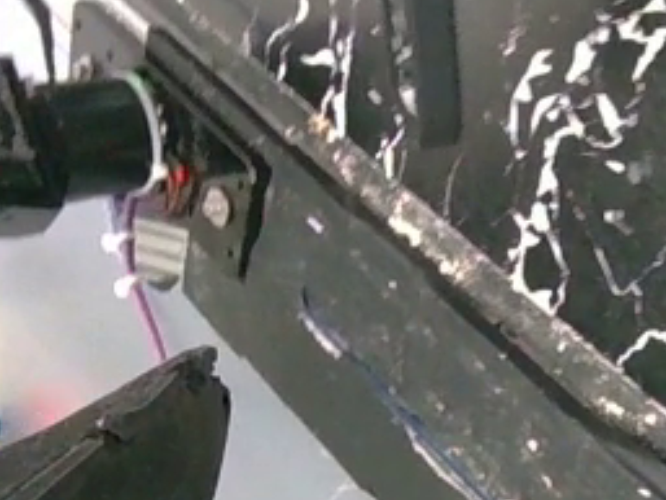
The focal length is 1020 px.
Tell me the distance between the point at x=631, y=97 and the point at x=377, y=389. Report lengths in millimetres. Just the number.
197
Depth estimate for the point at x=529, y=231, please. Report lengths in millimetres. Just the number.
354
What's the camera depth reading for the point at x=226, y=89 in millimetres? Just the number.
504
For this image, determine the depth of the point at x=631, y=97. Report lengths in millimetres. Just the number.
305
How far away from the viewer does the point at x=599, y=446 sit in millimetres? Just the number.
351
